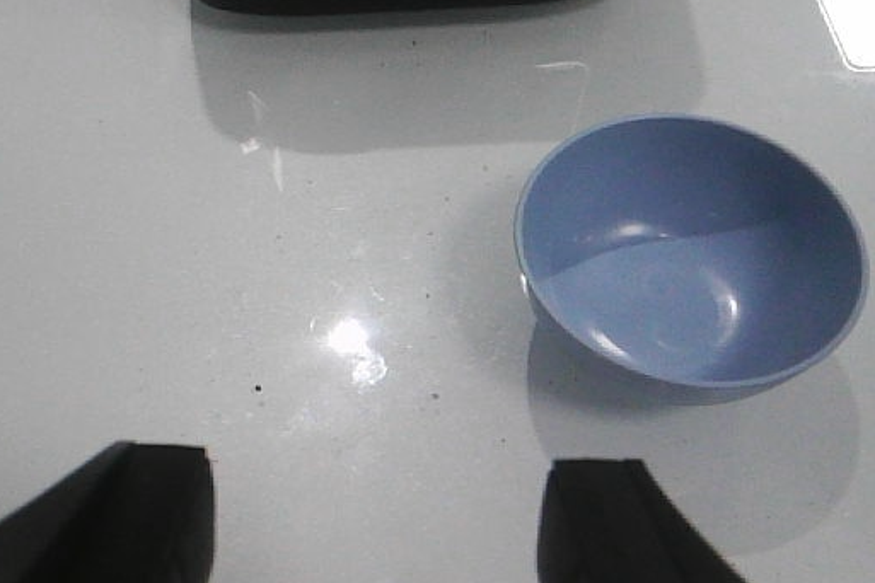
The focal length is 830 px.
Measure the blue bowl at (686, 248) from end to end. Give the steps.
Real size ≈ 13.3 cm
Edges: (538, 168), (840, 341)
Apparent size = √((840 − 538)² + (341 − 168)²) = 348 px
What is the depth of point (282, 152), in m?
0.441
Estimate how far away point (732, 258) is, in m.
0.381
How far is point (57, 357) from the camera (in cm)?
38.0
